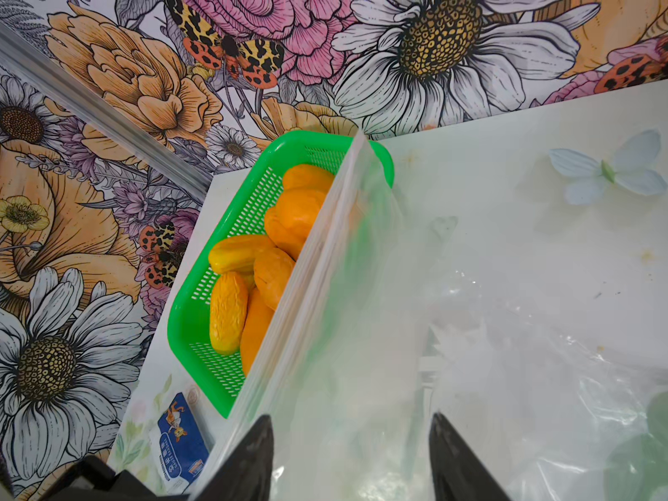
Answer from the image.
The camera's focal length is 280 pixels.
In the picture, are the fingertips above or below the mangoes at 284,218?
Below.
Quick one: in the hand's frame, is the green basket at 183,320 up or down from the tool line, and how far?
Down by 183 millimeters.
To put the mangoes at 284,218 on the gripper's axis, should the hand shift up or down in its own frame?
Down.
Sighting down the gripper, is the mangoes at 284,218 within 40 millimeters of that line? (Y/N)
N.
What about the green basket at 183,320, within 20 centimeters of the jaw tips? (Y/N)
N.
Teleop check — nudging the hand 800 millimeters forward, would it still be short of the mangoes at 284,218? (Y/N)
N.
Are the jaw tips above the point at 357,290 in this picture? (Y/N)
N.
